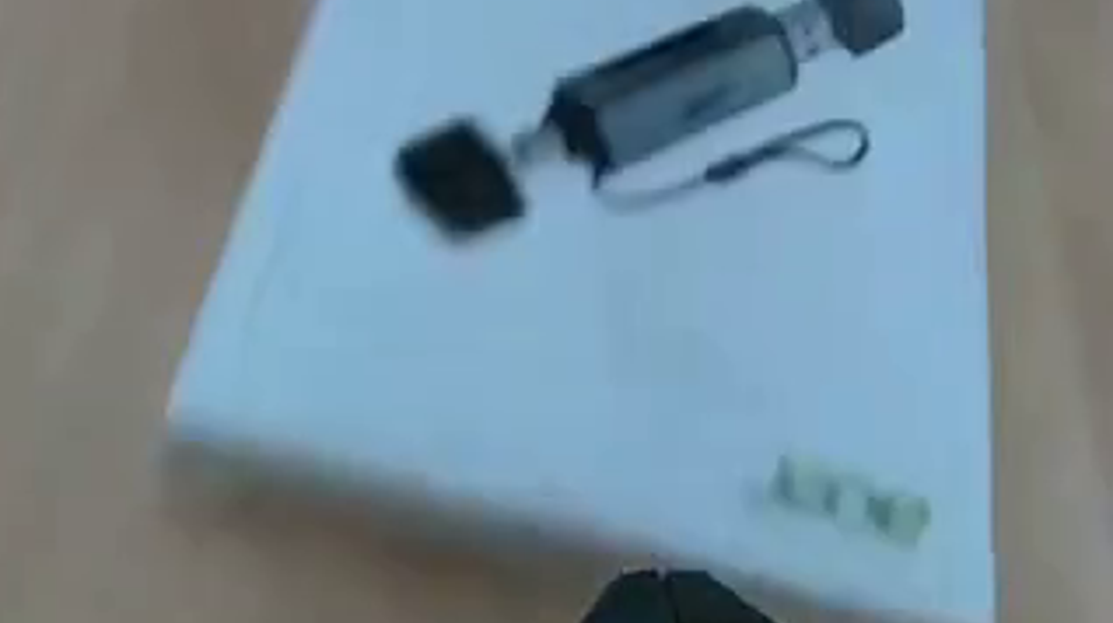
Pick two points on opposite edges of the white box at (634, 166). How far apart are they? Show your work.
True size ≈ 8.6 cm
Edge pixels: (295, 69), (984, 268)
Apparent size = √((984 - 295)² + (268 - 69)²) = 717 px
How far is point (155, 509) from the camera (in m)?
0.112
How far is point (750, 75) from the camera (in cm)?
14.0
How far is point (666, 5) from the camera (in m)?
0.141
